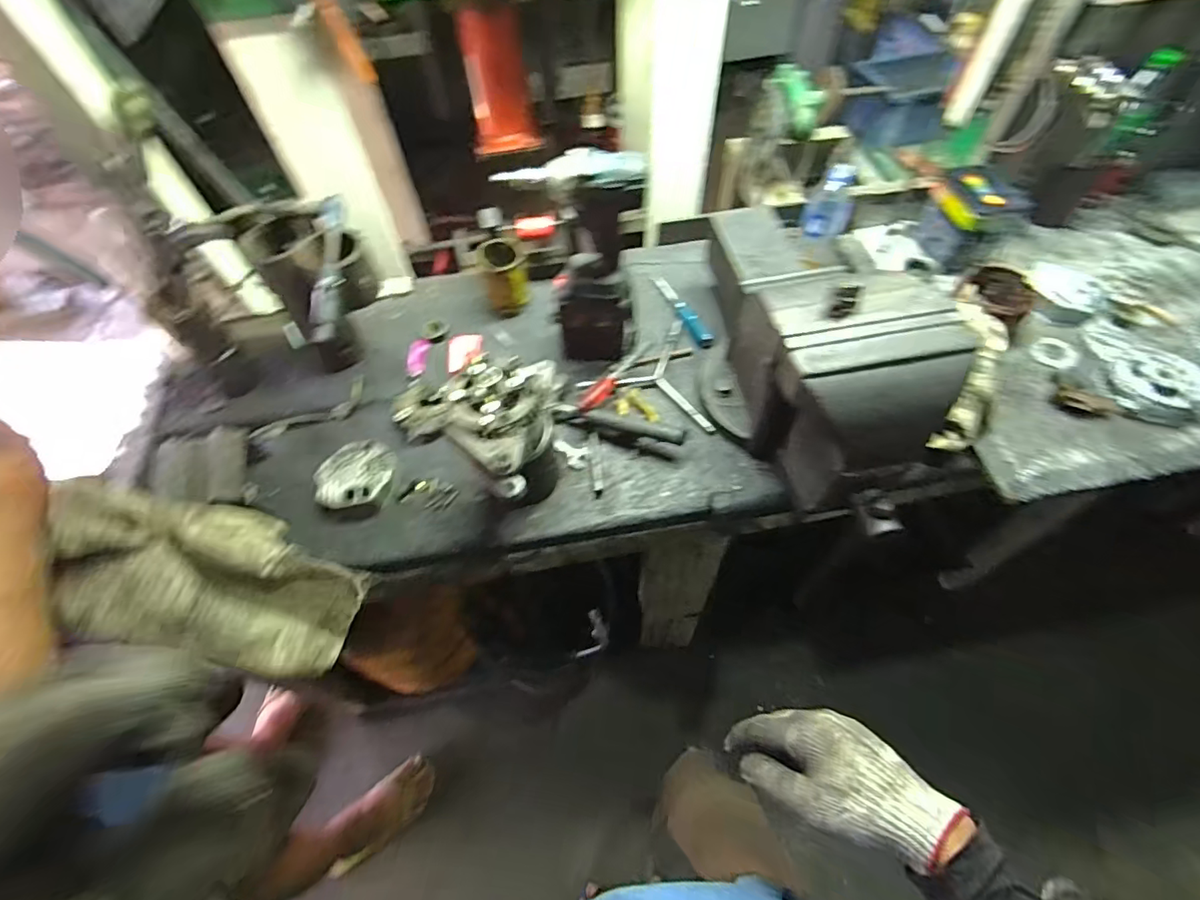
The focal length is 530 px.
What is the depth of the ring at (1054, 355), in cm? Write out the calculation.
Edge pixels: (1030, 344), (1076, 362)
Real size across the view: about 7.8 cm
Apparent size = sqrt((1076 - 1030)^2 + (362 - 344)^2) = 49 px
Distance = focal length * real size / apparent size = 530 * 7.8 / 49 = 84.4 cm
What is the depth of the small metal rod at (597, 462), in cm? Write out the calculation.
Edge pixels: (593, 433), (598, 498)
Real size across the view: about 9.9 cm
Apparent size = sqrt((598 - 593)^2 + (498 - 433)^2) = 65 px
Distance = focal length * real size / apparent size = 530 * 9.9 / 65 = 80.7 cm
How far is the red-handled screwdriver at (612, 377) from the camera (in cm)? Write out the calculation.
Edge pixels: (580, 409), (649, 343)
Real size across the view: about 15.7 cm
Apparent size = sqrt((649 - 580)^2 + (409 - 343)^2) = 95 px
Distance = focal length * real size / apparent size = 530 * 15.7 / 95 = 87.6 cm
